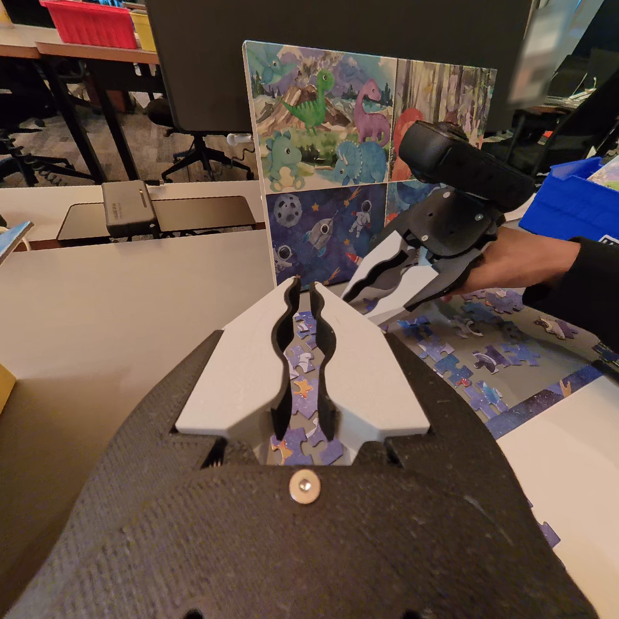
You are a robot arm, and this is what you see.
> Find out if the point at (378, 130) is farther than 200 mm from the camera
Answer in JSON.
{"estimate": true}
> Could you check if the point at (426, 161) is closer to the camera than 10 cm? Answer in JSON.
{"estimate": false}
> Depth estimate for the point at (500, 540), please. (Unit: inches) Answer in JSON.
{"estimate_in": 1.7}
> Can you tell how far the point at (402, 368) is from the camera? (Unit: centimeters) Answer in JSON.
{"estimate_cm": 8.1}
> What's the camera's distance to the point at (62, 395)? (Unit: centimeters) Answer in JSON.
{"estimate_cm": 20.7}
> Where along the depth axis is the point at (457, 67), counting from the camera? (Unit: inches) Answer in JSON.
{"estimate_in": 11.2}
